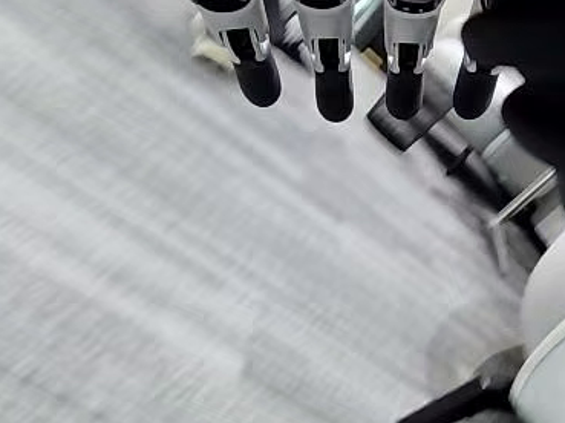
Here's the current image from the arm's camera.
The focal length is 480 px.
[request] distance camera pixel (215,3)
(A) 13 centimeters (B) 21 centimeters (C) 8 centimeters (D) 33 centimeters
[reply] (A)
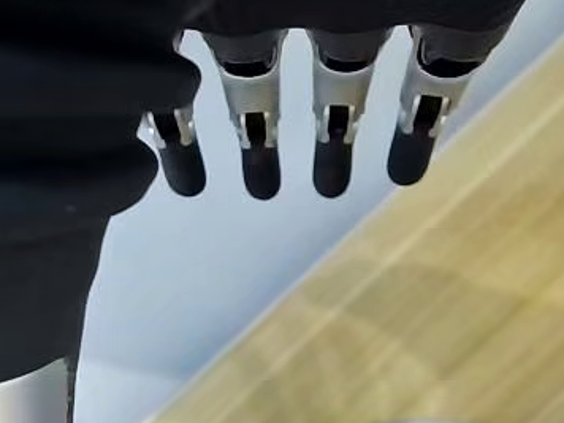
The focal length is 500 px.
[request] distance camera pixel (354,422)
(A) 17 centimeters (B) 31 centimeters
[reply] (A)
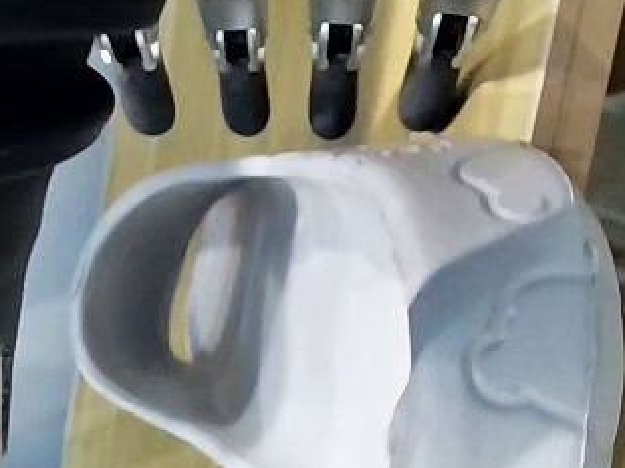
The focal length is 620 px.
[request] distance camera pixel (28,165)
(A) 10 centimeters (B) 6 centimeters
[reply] (B)
